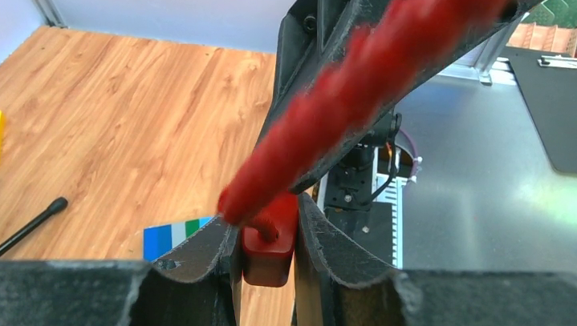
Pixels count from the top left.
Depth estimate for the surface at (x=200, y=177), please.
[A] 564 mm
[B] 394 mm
A
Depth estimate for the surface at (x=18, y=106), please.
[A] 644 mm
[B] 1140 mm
A
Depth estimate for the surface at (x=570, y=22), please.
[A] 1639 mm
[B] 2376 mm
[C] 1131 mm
A
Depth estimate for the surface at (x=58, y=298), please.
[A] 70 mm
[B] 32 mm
B
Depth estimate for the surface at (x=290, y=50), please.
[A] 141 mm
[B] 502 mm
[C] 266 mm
A
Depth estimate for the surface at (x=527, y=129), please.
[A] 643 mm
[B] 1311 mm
A
